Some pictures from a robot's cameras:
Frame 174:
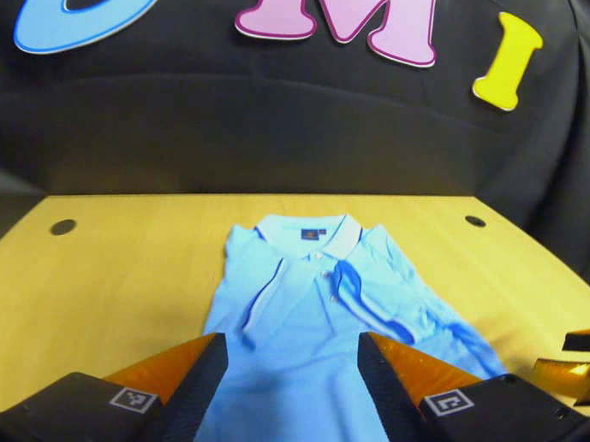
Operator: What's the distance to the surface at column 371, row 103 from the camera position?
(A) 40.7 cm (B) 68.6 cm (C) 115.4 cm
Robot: A
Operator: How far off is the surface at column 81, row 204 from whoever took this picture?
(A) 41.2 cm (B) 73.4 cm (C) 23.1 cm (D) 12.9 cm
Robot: A
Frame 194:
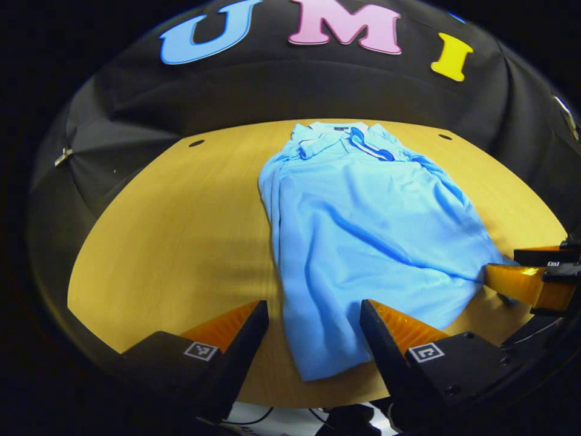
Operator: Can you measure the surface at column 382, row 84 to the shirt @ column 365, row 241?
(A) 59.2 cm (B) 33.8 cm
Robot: A
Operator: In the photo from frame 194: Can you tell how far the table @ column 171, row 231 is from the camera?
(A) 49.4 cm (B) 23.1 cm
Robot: B
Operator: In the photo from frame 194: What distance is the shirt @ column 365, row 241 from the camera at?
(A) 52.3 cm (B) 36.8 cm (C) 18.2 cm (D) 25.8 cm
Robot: C
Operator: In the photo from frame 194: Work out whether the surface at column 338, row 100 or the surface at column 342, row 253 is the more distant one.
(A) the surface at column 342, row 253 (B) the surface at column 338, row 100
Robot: B
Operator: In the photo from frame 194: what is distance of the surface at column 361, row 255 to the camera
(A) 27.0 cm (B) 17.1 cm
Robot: B
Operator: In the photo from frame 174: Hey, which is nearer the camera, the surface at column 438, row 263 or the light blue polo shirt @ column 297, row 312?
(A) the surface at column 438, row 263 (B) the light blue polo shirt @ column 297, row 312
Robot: B
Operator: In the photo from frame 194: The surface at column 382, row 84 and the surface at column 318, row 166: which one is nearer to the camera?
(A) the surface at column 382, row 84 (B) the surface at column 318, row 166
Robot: B
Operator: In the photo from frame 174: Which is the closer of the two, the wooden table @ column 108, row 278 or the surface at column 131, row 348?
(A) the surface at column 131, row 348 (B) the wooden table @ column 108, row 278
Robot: A
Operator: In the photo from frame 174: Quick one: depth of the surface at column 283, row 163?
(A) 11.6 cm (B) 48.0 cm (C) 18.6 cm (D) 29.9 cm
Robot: B
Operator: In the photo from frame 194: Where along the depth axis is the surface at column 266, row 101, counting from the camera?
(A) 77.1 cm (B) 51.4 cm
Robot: B
